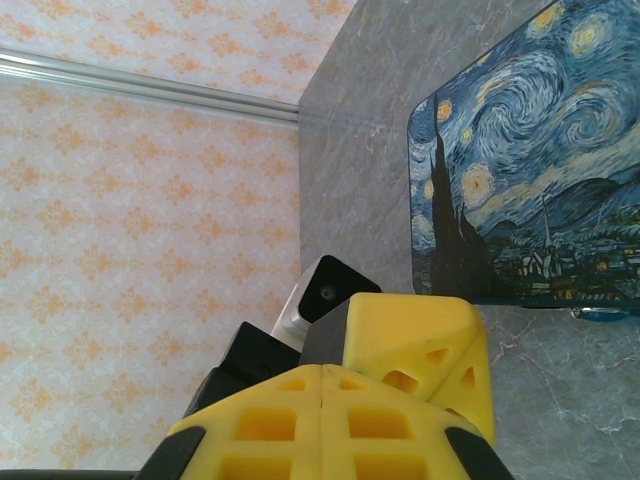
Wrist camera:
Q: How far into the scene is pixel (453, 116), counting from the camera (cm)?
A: 22.1 centimeters.
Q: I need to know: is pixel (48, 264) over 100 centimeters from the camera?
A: No.
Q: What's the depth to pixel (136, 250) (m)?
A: 0.680 meters.
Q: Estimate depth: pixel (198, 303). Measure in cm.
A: 69.9 centimeters.
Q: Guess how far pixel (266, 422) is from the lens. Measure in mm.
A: 72 millimeters.
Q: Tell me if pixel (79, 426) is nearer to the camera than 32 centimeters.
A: No.
